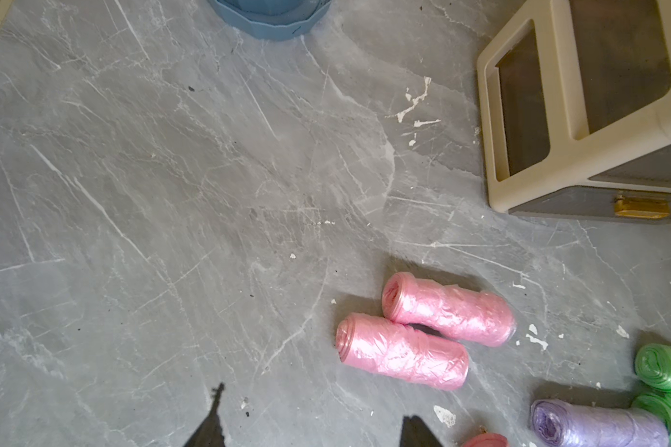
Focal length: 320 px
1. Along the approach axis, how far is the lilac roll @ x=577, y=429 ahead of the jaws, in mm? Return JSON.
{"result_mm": 107}
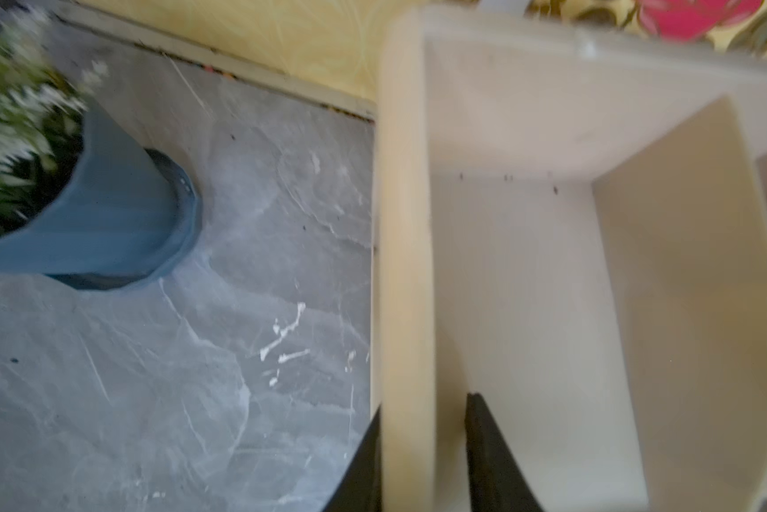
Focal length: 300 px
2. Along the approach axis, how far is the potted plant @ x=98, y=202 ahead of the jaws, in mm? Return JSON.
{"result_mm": 126}
